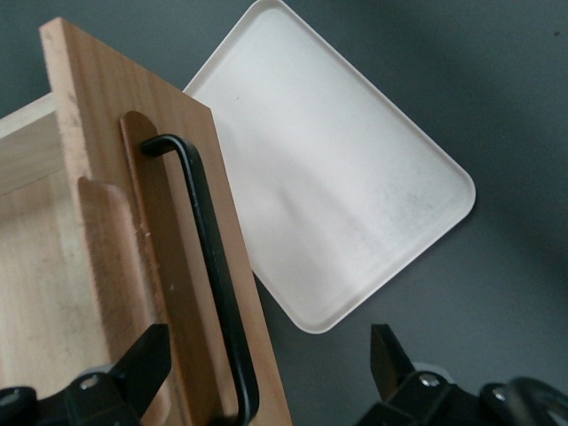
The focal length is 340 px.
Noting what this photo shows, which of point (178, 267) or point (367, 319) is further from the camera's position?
point (367, 319)

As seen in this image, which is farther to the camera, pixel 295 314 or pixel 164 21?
pixel 164 21

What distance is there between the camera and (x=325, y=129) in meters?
0.43

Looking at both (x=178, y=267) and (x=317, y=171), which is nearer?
(x=178, y=267)

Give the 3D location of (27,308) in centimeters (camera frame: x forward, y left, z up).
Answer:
(29.6, 22.8, -8.3)

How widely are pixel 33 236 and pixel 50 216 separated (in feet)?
0.09

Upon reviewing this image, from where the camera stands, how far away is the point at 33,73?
0.62m

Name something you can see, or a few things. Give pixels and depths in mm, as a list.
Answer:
- handle [209,266]: 179 mm

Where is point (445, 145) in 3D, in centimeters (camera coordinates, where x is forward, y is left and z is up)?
(38.3, -17.7, 7.6)

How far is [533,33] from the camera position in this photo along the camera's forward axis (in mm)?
352

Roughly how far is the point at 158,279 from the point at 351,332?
0.31m

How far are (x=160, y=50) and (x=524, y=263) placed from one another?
56.5 centimetres

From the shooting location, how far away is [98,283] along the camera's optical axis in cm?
14.9

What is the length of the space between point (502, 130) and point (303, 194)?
23.4 cm

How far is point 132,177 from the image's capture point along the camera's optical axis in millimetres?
177

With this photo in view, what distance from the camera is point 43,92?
61.0cm

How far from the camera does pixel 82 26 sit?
57.9 centimetres

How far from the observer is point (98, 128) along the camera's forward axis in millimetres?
168
